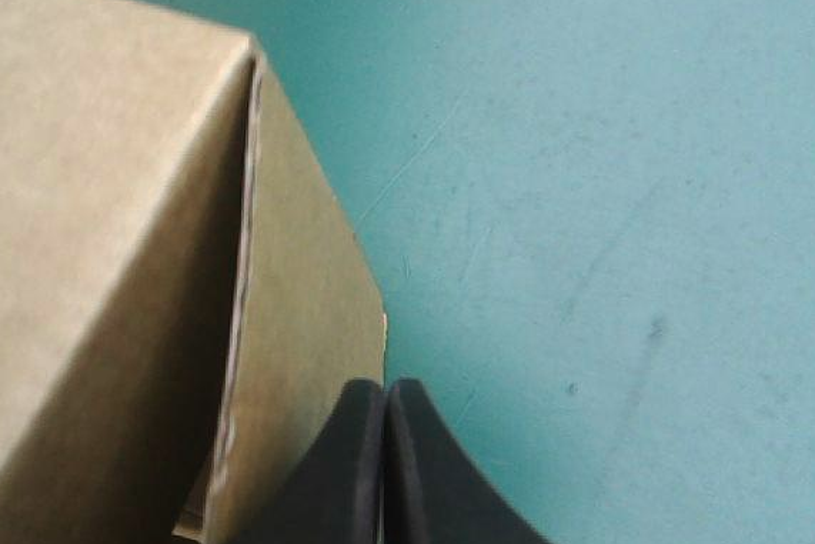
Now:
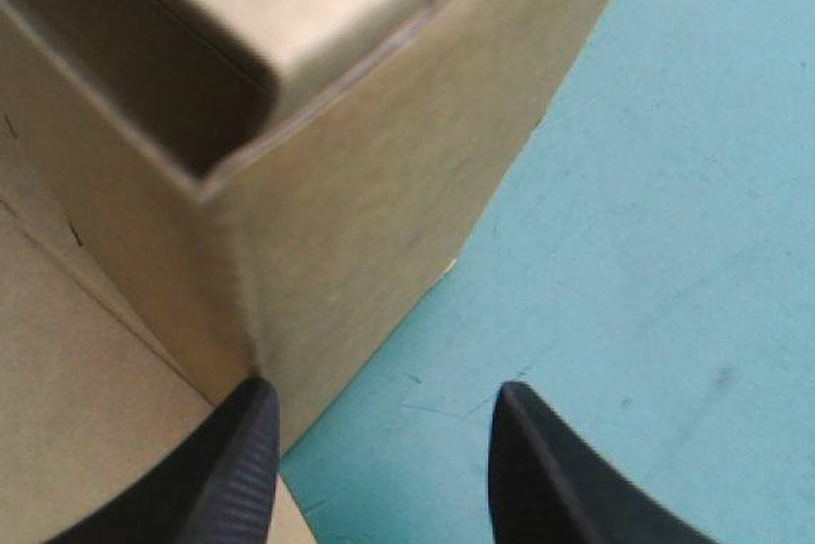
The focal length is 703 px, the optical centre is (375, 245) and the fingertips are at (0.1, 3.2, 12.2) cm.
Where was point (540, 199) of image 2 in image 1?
[437, 224]
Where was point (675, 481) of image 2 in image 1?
[638, 443]
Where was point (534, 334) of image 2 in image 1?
[471, 356]
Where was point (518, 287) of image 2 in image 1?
[444, 318]
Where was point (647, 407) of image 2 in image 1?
[593, 384]
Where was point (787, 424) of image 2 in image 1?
[730, 351]
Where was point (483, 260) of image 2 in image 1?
[404, 305]
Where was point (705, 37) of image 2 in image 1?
out of view
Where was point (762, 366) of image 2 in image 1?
[692, 304]
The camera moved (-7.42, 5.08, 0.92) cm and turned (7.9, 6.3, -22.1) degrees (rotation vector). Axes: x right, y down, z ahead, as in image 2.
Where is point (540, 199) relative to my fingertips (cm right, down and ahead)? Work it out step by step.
Same point in image 1: (437, 224)
Lens distortion: small
Without the rotation = (437, 224) rotated by (-7.9, -6.3, 22.1) degrees = (346, 329)
Parallax in x = 346 - 540 = -194 px
Pixels from centre = 346 - 375 = -29 px
Depth = (focal length · move right - pixels from centre · move ahead) / parallax = (703 · (-7.42) - (-29) · 0.92) / (-194) = (-5216.26 - (-26.68)) / (-194) = -5189.58 / (-194) = 26.8 cm
Right of the camera = (x - centre x) · depth / focal length = (540 - 375) · 26.8 / 703 = 6.3 cm
Down from the camera = (y - centre y) · depth / focal length = (199 - 245) · 26.8 / 703 = -1.8 cm
From the fingertips = (right, down, depth) - fingertips = (6.3, -1.8, 26.8) - (0.1, 3.2, 12.2) = (6.2, -5.0, 14.6) cm
Would closing now pinch that exact spot? no
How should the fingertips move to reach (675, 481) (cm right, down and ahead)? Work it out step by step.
Same point in image 1: (638, 443)
Lens distortion: small
Without the rotation = (638, 443) rotated by (-7.9, -6.3, 22.1) degrees = (453, 617)
Parallax in x = 453 - 675 = -222 px
Pixels from centre = 453 - 375 = 78 px
Depth = (focal length · move right - pixels from centre · move ahead) / parallax = (703 · (-7.42) - 78 · 0.92) / (-222) = (-5216.26 - 71.76) / (-222) = -5288.02 / (-222) = 23.8 cm
Right of the camera = (x - centre x) · depth / focal length = (675 - 375) · 23.8 / 703 = 10.2 cm
Down from the camera = (y - centre y) · depth / focal length = (481 - 245) · 23.8 / 703 = 8.0 cm
From the fingertips = (right, down, depth) - fingertips = (10.2, 8.0, 23.8) - (0.1, 3.2, 12.2) = (10.1, 4.8, 11.6) cm
Would closing now pinch that exact spot? no
